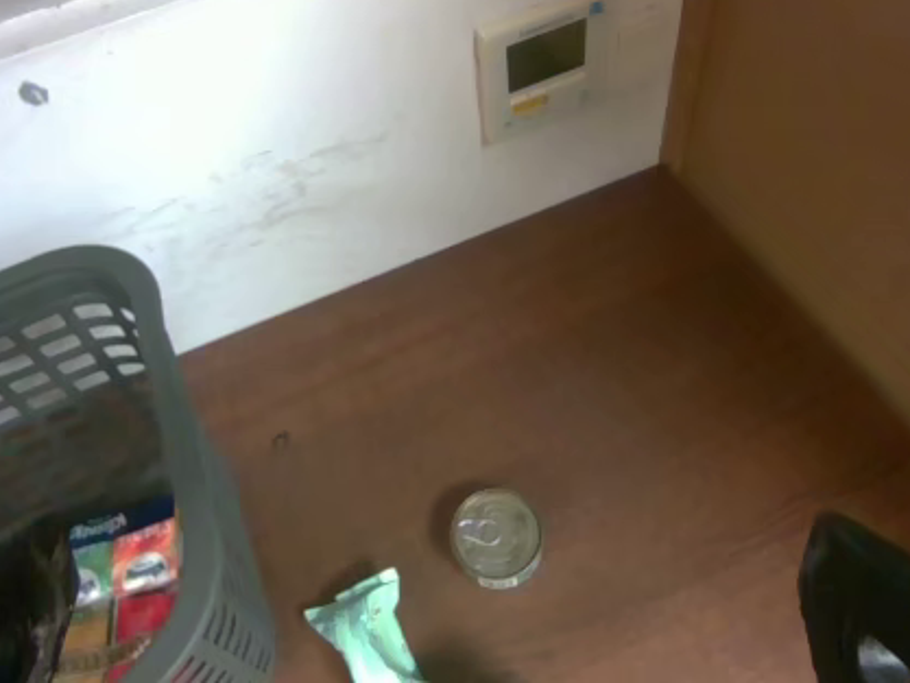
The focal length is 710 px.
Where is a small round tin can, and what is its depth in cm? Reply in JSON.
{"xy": [496, 533], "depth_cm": 58.2}
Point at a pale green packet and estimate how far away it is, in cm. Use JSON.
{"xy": [354, 620], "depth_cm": 53.5}
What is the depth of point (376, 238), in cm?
75.6
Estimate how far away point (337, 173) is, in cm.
66.9
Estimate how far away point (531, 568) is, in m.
0.575
